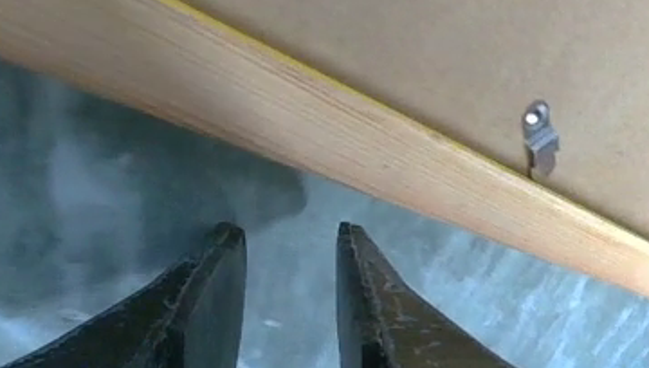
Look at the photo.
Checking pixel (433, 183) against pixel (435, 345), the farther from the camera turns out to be pixel (433, 183).
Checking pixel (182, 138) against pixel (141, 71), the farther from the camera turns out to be pixel (182, 138).
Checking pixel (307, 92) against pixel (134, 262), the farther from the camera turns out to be pixel (134, 262).
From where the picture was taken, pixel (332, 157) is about 13.1 cm away.
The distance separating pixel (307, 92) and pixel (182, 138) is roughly 2.6 cm.
